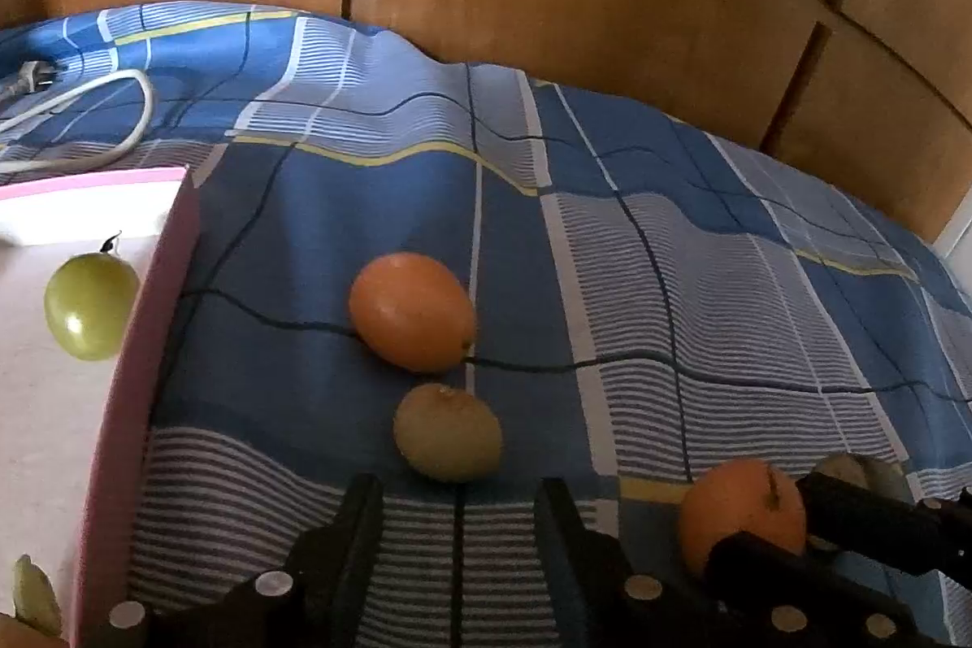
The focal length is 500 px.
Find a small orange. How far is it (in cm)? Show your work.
Location: (412, 310)
Opposite edges: (358, 275), (469, 349)
Span in the image = √((469 - 358)² + (349 - 275)²) = 133 px
True span ≈ 4.0 cm
Depth = focal length · true span / span in the image = 500 · 4.0 / 133 = 15.0 cm
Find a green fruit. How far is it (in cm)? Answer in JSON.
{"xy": [92, 289], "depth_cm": 11.5}
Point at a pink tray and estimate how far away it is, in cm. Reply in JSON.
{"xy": [55, 428], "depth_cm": 11.1}
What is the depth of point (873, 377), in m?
0.198
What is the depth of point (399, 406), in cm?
13.2
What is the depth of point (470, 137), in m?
0.234
